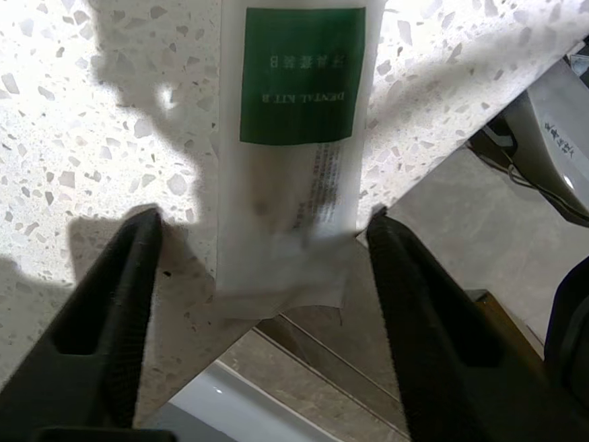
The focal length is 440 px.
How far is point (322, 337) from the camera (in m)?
0.584
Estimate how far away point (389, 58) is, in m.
0.106
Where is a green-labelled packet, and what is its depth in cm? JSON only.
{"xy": [297, 121], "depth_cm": 9.9}
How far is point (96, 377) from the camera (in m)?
0.073
